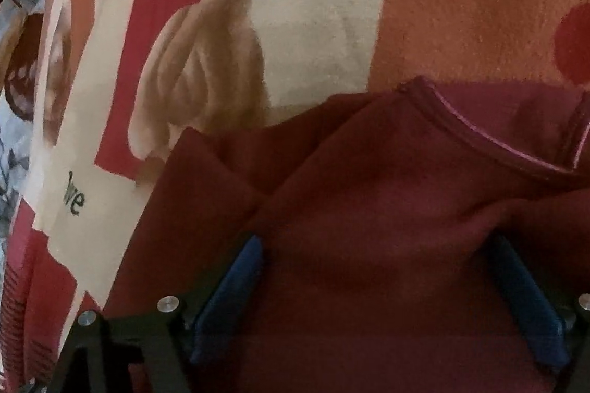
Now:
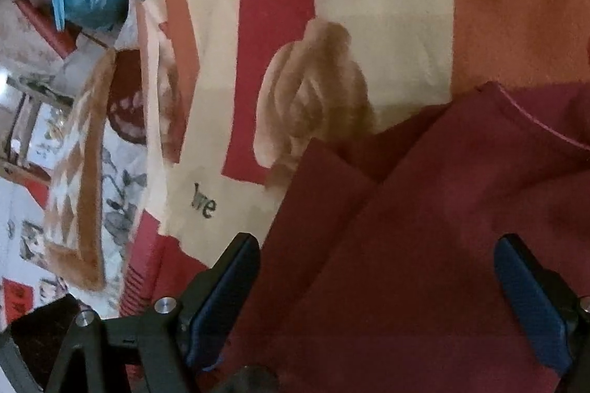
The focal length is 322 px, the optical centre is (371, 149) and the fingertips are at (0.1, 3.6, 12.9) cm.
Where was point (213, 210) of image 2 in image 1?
[81, 206]
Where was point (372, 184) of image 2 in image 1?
[250, 191]
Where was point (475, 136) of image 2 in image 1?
[396, 136]
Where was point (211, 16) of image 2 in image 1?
out of view
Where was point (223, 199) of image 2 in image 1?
[91, 193]
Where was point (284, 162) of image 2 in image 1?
[159, 155]
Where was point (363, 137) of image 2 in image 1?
[251, 130]
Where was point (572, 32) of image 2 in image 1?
[536, 17]
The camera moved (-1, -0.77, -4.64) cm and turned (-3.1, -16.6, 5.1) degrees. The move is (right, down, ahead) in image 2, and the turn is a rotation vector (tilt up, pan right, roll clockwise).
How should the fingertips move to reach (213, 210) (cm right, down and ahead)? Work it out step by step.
Same point in image 1: (81, 206)
Lens distortion: too large to triangulate
Depth ≈ 25.5 cm
Right of the camera ≈ -13.9 cm
Down from the camera ≈ 5.4 cm
Offset = (right, down, depth) − fingertips = (-13.9, 5.4, 25.5) − (0.1, 3.6, 12.9) = (-14.0, 1.8, 12.6) cm
Between the fingers? no
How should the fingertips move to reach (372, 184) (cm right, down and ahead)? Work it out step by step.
Same point in image 1: (250, 191)
Lens distortion: too large to triangulate
Depth ≈ 17.5 cm
Right of the camera = (x − centre x) × depth / focal length = (372 − 371) × 17.5 / 322 = 0.1 cm
Down from the camera = (y − centre y) × depth / focal length = (184 − 149) × 17.5 / 322 = 1.9 cm
Offset = (right, down, depth) − fingertips = (0.1, 1.9, 17.5) − (0.1, 3.6, 12.9) = (0.0, -1.7, 4.6) cm
Between the fingers? no
